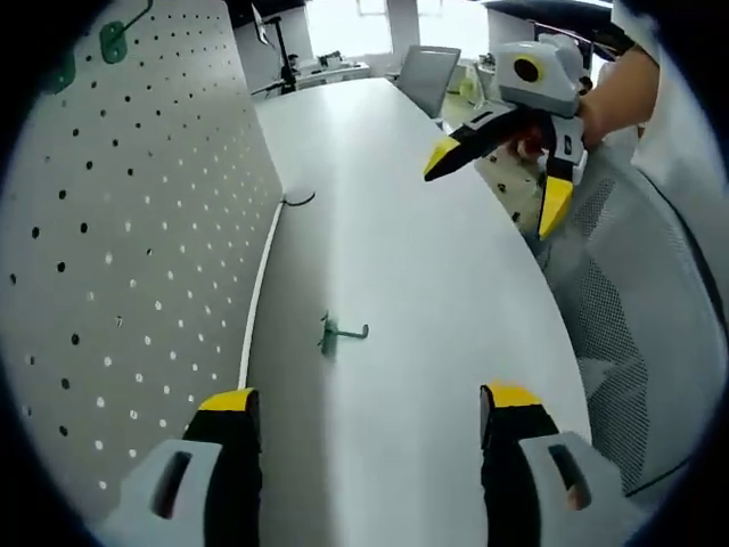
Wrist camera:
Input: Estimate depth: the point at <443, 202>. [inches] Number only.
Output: 13.3
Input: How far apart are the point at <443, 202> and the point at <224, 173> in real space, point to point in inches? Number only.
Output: 11.7
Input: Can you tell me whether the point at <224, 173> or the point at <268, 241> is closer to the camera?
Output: point at <224, 173>
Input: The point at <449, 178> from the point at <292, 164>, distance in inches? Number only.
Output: 13.0
